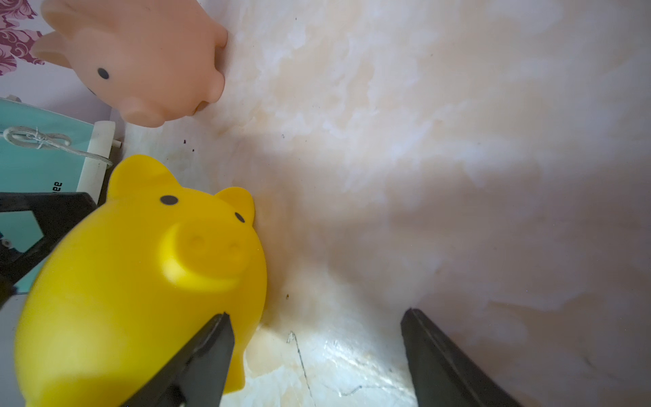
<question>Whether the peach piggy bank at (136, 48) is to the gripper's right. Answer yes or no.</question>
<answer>No.</answer>
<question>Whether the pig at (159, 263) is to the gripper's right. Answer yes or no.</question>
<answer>No.</answer>
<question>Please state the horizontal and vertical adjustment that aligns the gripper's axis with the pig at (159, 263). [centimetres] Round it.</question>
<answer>The gripper should go 7 centimetres left and 2 centimetres up.</answer>
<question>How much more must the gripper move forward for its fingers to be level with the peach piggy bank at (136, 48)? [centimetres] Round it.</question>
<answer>12 centimetres along the approach axis.</answer>
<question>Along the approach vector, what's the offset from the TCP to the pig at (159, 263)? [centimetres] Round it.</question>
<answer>About 1 centimetre.</answer>
